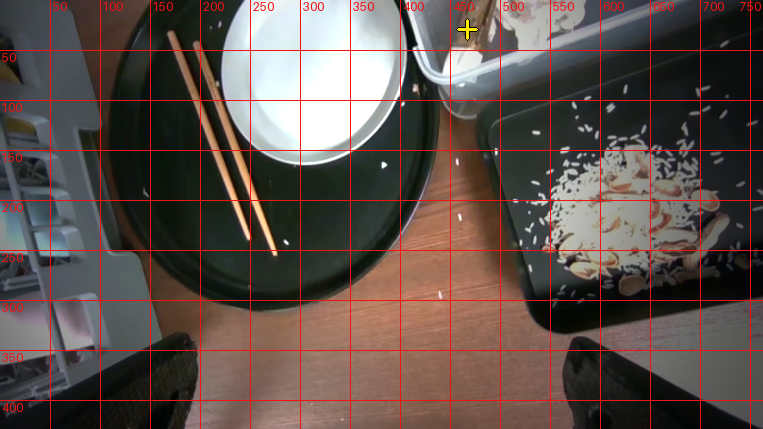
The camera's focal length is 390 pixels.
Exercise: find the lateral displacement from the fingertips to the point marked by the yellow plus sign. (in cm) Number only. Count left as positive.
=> -7.0
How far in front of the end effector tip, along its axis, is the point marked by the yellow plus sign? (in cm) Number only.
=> 27.2
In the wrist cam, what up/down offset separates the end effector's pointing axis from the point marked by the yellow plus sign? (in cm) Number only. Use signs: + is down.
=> -7.7
